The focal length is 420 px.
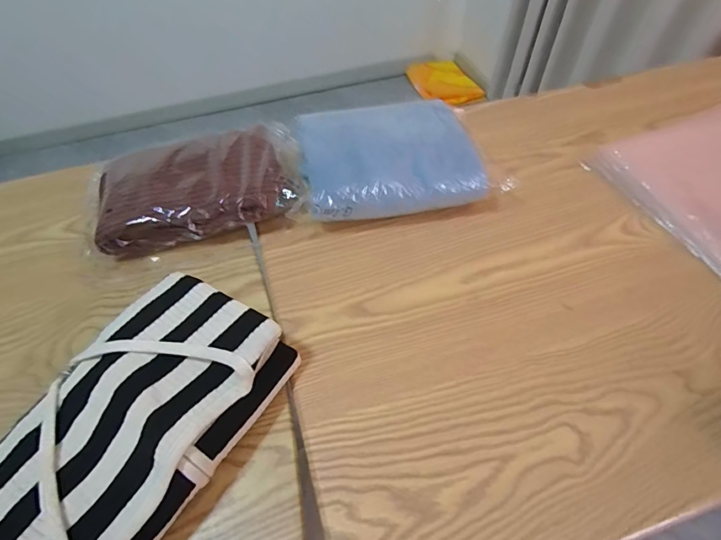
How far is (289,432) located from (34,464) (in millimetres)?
202

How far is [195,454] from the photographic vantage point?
342mm

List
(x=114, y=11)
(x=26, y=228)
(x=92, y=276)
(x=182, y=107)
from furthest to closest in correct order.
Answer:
(x=182, y=107) → (x=114, y=11) → (x=26, y=228) → (x=92, y=276)

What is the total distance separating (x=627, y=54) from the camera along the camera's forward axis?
1122 mm

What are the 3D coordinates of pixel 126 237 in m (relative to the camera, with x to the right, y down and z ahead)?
(-0.275, -0.038, 0.496)

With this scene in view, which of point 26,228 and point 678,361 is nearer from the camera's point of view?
point 678,361

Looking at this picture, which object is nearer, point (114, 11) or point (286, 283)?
point (286, 283)

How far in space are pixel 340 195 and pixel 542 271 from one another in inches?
9.91

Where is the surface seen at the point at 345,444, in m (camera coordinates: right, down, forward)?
(-0.013, 0.160, 0.387)

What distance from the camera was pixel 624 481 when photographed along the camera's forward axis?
36.8cm

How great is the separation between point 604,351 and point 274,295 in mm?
361

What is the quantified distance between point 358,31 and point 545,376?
1942mm

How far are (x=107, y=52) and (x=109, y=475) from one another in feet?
5.218

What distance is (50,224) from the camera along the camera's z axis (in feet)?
1.840

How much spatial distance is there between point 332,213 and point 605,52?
3.707 feet

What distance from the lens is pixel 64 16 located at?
1.239m

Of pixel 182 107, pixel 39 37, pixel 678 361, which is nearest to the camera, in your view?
pixel 678 361

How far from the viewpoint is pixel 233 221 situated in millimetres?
516

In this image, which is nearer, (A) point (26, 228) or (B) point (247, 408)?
(B) point (247, 408)

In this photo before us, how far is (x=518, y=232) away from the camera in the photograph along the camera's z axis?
52.9 centimetres

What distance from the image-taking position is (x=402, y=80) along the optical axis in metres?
2.154

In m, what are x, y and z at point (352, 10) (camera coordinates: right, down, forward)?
(-0.035, -1.146, 1.862)

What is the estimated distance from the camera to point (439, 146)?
0.512 m
